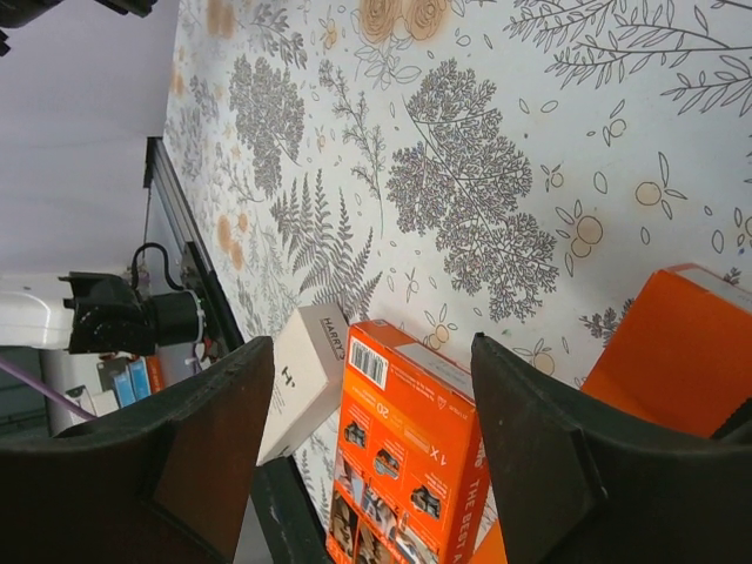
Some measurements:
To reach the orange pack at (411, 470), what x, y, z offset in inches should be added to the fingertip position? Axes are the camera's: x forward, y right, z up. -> (3.5, 0.8, -3.0)
